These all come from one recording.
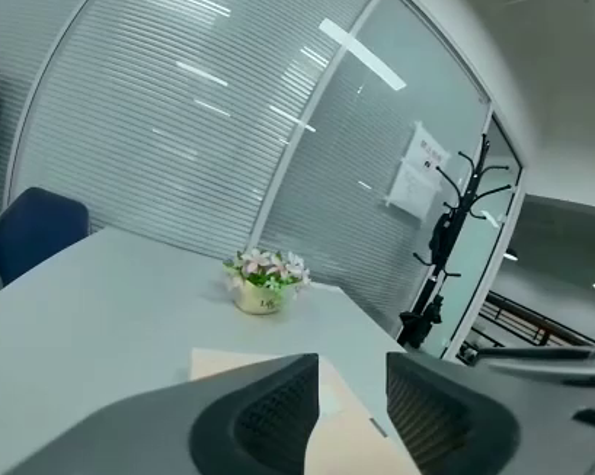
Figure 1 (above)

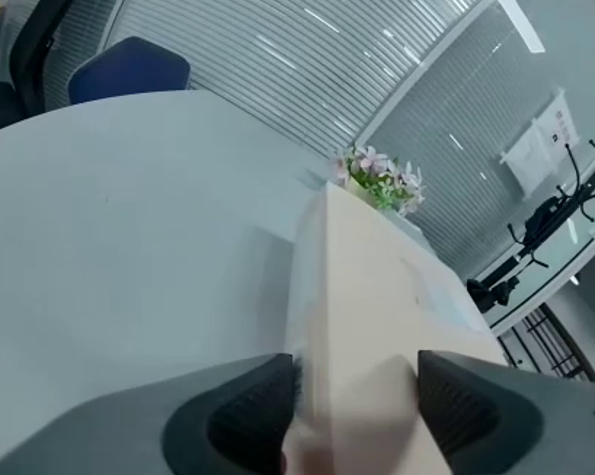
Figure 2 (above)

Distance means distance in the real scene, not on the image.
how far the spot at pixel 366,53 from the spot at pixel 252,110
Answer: 428 millimetres
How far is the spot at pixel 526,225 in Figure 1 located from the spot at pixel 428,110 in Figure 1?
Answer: 5355 millimetres
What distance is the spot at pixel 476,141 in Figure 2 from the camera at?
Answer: 650 millimetres
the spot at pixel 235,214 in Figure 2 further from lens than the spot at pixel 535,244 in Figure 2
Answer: Nope
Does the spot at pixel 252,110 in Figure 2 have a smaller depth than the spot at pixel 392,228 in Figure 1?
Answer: Yep
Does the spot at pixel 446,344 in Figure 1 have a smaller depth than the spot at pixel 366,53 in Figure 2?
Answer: Nope
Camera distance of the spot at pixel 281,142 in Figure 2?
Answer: 651 millimetres
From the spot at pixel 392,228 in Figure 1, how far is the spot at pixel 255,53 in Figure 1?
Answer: 1010 millimetres
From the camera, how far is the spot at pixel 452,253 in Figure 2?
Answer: 966 millimetres
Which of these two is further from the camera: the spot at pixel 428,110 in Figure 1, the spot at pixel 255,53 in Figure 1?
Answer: The spot at pixel 428,110 in Figure 1
